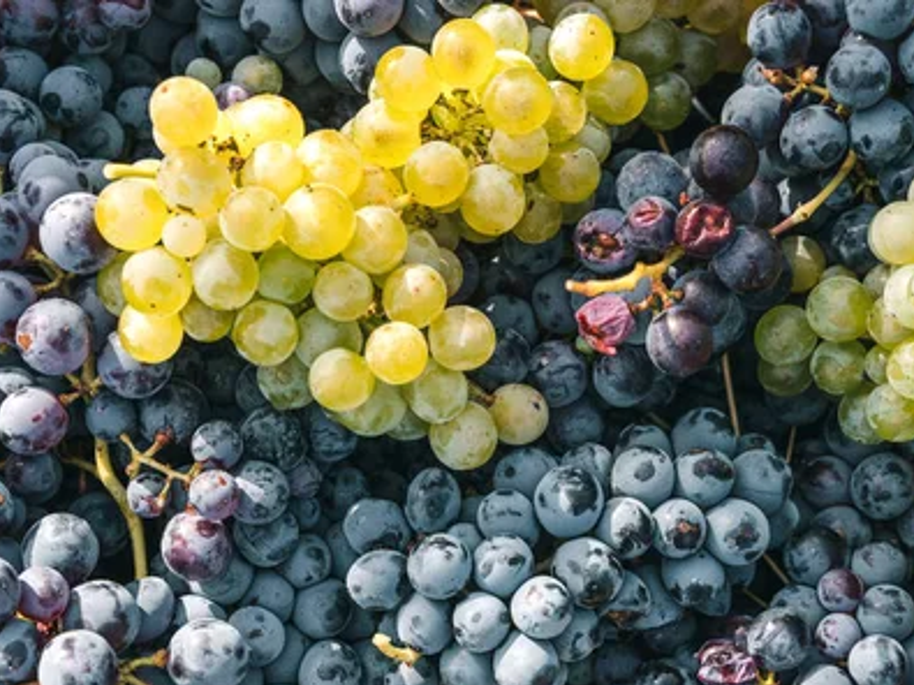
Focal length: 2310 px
What distance separates the bunch of green grapes at (304, 274) from the camera (cm)? Reply in plain English.
=> Approximately 46.0 centimeters.
the camera and the point at (815, 491) less than 30 centimeters apart? Write 1 for yes and 0 for no.
=> 0
i need the depth for the point at (774, 683)
Answer in cm. Reply in plain English.
=> The point at (774, 683) sits about 47.6 centimeters away.
